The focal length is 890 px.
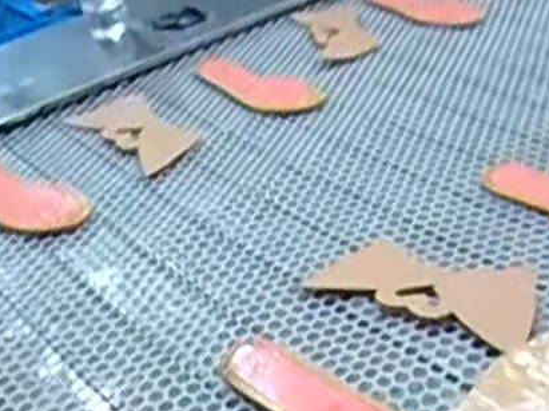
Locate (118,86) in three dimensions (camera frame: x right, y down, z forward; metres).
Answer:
(-0.212, -0.163, 1.234)

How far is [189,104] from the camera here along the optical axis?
46.48 inches

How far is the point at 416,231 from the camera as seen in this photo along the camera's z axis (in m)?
0.861

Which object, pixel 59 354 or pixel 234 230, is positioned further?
pixel 234 230

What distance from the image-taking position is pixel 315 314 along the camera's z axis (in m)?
0.779

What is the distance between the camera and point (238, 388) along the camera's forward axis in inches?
28.17

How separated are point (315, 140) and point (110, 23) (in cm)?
46.4

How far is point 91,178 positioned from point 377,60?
1.357ft

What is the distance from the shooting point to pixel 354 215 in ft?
2.934

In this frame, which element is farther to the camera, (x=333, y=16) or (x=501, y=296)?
(x=333, y=16)

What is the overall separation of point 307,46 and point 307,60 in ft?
0.149

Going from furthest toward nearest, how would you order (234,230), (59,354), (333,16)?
(333,16) → (234,230) → (59,354)

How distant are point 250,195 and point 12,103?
0.418 metres

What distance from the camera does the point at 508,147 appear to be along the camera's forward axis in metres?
0.949

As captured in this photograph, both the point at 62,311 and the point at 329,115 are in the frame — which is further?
the point at 329,115

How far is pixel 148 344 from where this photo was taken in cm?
78.4

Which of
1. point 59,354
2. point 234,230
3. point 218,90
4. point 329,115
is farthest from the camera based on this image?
point 218,90

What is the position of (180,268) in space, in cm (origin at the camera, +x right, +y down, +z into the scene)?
(-8.9, 6.1, 87.0)

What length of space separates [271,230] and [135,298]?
14.9 cm

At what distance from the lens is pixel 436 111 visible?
3.476 feet

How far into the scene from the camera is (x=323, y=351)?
73.9cm

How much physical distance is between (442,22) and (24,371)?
81.2 cm

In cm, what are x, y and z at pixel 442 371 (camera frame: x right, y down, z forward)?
(13.0, 12.9, 68.6)
